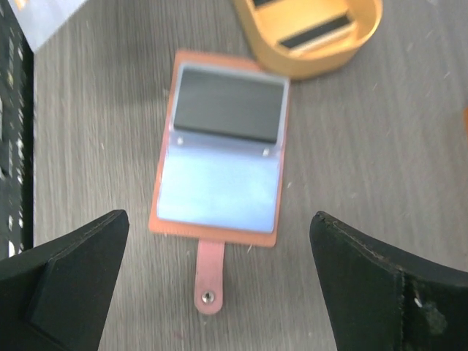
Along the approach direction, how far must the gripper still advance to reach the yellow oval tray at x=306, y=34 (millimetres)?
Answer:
192
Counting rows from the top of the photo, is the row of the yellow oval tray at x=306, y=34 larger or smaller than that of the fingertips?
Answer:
Smaller
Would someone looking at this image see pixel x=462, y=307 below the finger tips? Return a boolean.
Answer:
True
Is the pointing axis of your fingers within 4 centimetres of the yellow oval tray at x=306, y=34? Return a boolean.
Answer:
False
